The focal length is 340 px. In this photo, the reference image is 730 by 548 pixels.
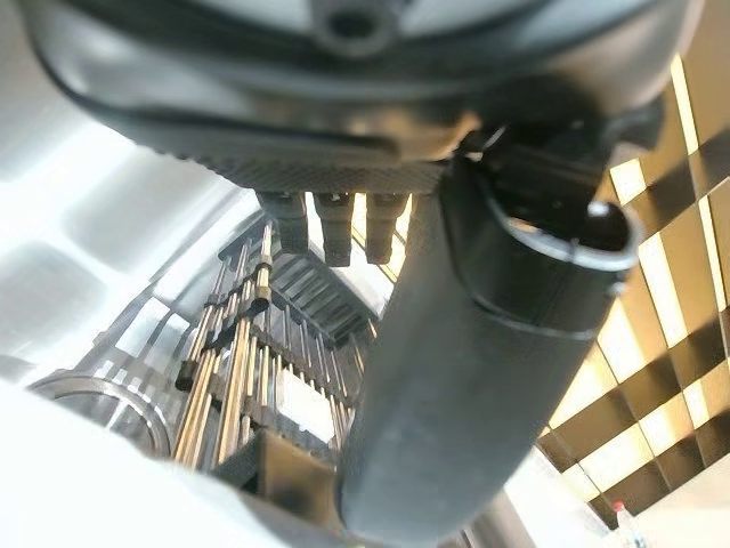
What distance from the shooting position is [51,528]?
4.7 centimetres

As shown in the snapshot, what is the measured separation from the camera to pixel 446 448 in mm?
73

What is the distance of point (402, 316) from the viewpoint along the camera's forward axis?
69 mm

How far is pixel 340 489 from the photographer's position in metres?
0.102

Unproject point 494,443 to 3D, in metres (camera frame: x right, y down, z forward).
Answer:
(0.023, 0.030, 0.070)

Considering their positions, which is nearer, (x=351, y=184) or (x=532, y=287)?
(x=532, y=287)

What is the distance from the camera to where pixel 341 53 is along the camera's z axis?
41 mm

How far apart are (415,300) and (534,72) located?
0.038 m

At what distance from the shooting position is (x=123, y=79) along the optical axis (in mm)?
43

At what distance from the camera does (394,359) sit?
0.072 m

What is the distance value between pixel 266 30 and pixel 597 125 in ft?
0.146

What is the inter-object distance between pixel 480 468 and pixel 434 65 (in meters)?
0.074

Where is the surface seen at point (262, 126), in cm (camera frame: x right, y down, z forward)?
(-1.7, -2.3, 4.9)

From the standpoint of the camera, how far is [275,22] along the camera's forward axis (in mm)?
39

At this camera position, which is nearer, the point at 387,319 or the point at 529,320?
the point at 529,320

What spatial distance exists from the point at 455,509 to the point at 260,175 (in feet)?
0.281

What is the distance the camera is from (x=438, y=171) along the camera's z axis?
61 millimetres

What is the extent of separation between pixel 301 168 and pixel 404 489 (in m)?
0.073

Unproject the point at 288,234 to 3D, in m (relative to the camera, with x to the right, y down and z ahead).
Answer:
(-0.039, -0.024, 0.146)

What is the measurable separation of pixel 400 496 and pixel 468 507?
0.016 metres
